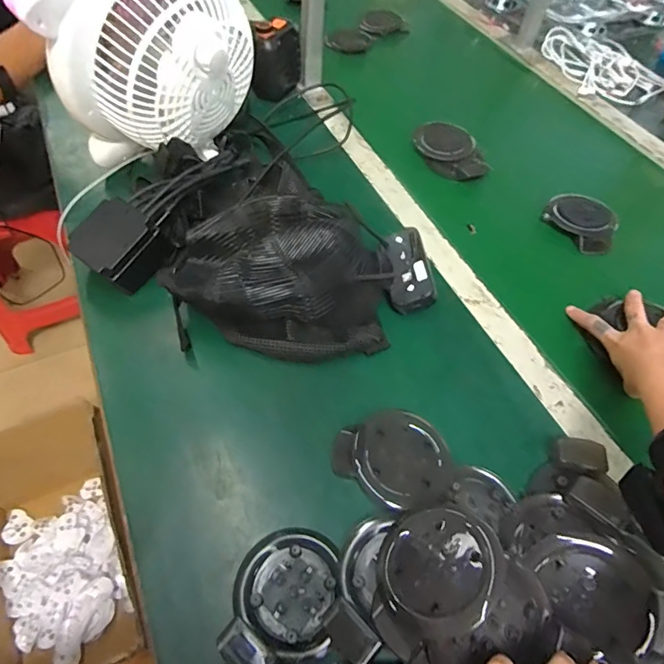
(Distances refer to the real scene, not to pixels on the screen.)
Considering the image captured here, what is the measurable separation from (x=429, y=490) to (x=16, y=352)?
1.33 metres

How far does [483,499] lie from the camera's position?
0.39m

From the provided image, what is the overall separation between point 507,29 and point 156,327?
90.4 centimetres

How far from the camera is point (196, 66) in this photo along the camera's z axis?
47.9 cm

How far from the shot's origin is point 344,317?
0.47 m

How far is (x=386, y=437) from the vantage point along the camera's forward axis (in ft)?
1.33

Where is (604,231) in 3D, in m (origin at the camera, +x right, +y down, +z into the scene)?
(0.349, -0.129, 0.570)

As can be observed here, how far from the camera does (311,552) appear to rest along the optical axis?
1.178ft

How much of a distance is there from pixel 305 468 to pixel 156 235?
0.29 meters

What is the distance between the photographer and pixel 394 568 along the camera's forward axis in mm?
328

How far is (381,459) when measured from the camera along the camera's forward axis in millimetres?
393

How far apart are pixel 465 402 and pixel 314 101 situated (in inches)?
21.19

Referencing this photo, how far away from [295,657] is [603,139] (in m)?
0.93

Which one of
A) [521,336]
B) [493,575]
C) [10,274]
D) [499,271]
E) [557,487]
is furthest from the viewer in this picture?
[10,274]

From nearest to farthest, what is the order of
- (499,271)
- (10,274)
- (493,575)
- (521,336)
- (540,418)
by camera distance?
(493,575) < (540,418) < (521,336) < (499,271) < (10,274)

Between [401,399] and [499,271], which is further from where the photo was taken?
[499,271]

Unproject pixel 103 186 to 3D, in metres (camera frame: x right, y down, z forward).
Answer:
(-0.310, -0.198, 0.604)

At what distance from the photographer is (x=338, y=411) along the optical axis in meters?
0.45

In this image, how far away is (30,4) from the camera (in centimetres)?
39.3

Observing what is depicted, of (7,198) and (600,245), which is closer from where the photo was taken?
(600,245)

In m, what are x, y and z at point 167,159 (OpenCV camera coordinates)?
(-0.190, -0.199, 0.513)

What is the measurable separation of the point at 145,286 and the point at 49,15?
0.860 feet

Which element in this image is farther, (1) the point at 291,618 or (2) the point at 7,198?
(2) the point at 7,198
